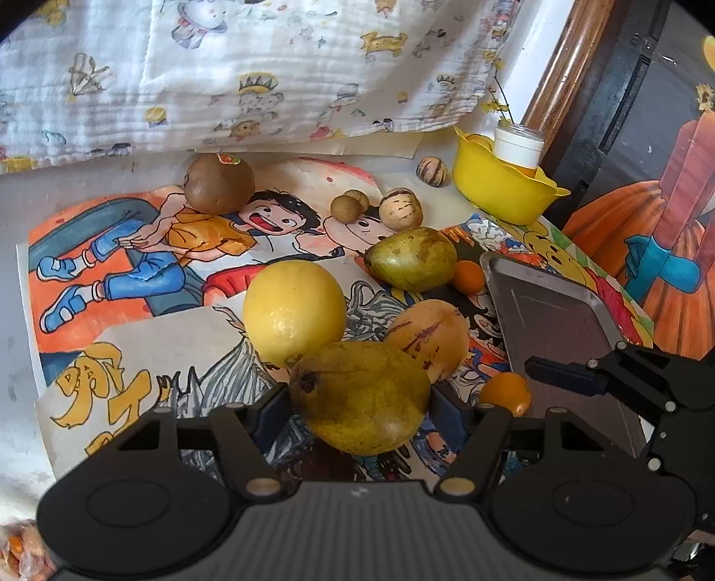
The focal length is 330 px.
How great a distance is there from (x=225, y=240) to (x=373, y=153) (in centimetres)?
27.8

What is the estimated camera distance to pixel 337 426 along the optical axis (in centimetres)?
12.4

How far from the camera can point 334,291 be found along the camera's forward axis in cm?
16.8

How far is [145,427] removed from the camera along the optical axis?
0.077 meters

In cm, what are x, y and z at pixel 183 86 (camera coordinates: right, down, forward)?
(-11.7, -14.9, 15.9)

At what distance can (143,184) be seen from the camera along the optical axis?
0.768ft

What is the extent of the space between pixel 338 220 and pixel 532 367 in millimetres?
219

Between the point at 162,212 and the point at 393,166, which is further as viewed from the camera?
the point at 393,166

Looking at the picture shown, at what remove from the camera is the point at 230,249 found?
234mm

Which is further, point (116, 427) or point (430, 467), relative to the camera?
point (430, 467)

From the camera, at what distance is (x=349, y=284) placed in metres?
0.242

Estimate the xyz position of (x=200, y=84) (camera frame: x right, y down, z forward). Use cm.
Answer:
(-10.8, -15.3, 16.7)

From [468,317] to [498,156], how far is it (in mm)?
327

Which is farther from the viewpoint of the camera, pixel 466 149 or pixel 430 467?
pixel 466 149

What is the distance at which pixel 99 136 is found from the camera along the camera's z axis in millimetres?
150

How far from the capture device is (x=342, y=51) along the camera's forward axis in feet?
0.720

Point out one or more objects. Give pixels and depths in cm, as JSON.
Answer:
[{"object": "round yellow fruit", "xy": [294, 313], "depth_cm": 15.4}, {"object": "brown kiwi-like fruit", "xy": [219, 183], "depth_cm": 23.8}, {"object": "cartoon-printed mat", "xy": [134, 353], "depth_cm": 13.9}, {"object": "striped pepino melon", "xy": [429, 338], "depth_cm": 17.6}, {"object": "yellow-green pear", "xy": [360, 396], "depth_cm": 12.4}]

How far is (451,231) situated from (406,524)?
0.386m
